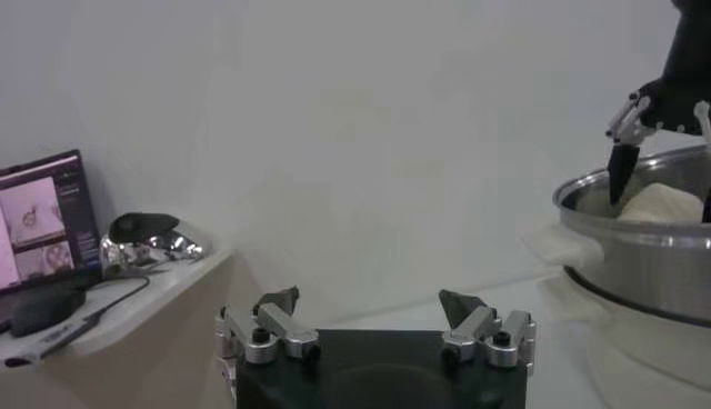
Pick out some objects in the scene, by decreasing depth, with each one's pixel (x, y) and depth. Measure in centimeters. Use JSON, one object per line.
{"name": "black laptop", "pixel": [50, 238], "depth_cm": 70.9}
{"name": "shiny silver object", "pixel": [182, 242], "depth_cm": 66.1}
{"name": "black computer mouse", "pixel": [134, 227], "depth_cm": 64.9}
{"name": "shiny silver object", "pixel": [663, 270], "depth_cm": 25.8}

